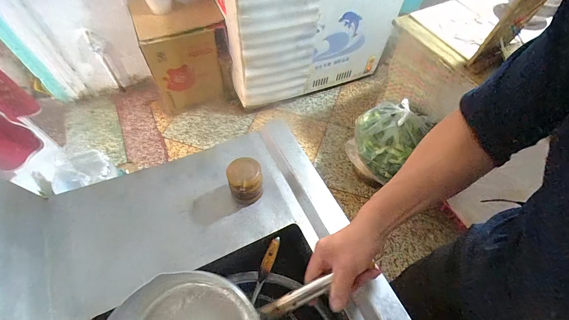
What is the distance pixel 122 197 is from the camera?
591mm

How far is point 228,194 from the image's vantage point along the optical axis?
2.004 ft

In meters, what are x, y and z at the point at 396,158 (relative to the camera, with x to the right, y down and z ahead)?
(0.492, -0.005, 1.199)

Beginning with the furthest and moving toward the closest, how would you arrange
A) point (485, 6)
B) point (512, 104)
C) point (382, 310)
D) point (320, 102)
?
point (320, 102) → point (485, 6) → point (382, 310) → point (512, 104)

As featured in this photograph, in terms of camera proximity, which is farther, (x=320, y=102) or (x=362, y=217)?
(x=320, y=102)

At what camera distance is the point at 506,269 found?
389 millimetres

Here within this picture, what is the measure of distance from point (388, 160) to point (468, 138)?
83.5 cm

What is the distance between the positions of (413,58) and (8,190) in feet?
4.32

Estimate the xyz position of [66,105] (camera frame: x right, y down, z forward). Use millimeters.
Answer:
(-1264, -317, 1581)

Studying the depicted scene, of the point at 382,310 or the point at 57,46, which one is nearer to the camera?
the point at 382,310

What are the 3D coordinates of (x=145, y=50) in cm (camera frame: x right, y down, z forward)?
(-68.6, -53.8, 134.3)

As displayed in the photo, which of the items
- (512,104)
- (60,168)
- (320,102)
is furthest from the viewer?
(320,102)

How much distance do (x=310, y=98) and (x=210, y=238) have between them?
59.55 inches

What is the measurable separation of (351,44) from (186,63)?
0.98 m

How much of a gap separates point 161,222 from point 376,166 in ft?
3.11

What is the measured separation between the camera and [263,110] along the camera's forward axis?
1786 millimetres

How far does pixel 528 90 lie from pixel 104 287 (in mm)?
716

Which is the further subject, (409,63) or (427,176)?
(409,63)

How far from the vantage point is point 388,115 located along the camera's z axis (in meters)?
1.14

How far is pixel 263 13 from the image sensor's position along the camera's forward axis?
4.029ft

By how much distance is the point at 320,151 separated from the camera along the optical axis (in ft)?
5.47

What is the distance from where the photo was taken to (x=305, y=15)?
1.37 m

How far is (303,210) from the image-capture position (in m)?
0.59
